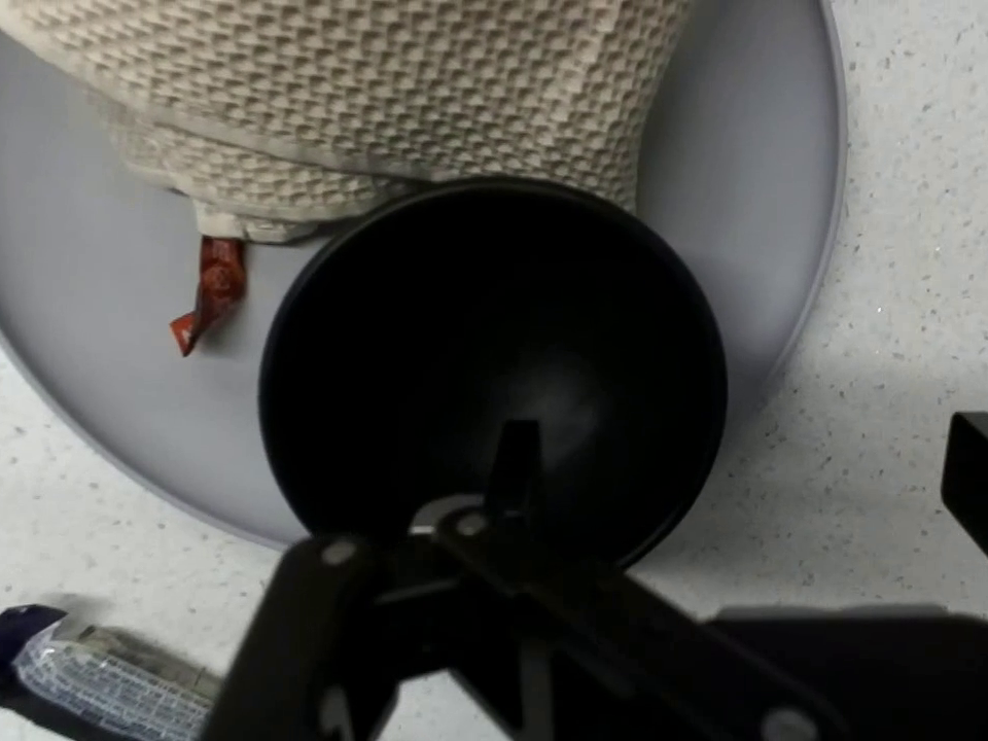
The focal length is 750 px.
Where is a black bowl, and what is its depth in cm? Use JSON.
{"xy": [501, 307], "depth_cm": 22.5}
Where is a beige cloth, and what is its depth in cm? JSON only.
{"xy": [291, 106], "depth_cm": 18.8}
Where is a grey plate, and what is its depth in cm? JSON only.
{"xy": [72, 240], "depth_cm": 22.7}
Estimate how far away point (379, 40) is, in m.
0.18
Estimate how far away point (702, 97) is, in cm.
24.3
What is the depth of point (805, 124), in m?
0.25
